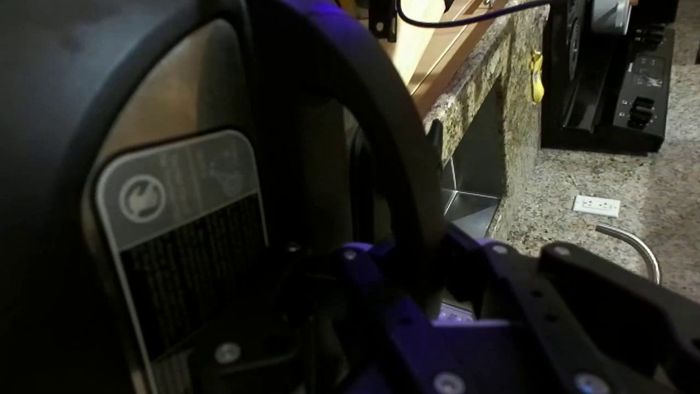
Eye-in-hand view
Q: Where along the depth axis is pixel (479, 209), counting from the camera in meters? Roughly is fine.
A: about 1.1 m
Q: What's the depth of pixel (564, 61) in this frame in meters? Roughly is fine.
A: about 1.2 m
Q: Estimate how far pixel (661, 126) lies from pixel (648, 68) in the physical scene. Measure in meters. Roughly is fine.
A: about 0.3 m
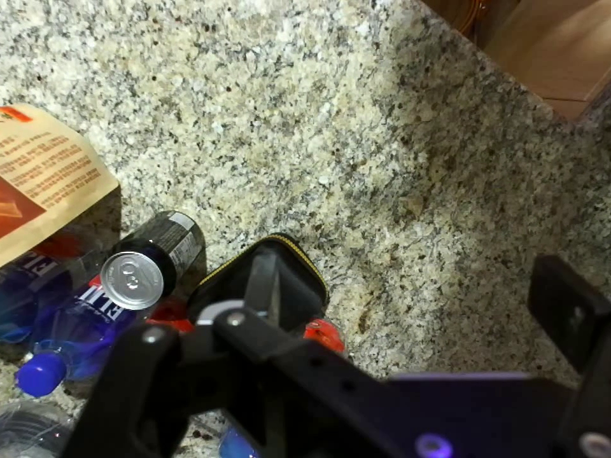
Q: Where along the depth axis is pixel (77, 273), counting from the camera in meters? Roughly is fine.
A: about 0.5 m
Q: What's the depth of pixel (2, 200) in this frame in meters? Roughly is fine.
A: about 0.4 m
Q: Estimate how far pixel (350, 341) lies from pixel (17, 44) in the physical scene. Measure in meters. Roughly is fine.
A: about 0.5 m
